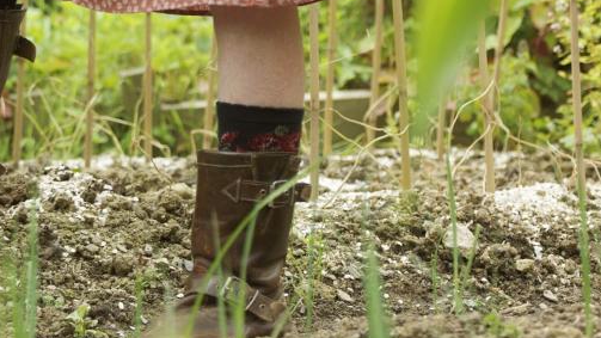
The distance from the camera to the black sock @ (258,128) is 2.674 m.
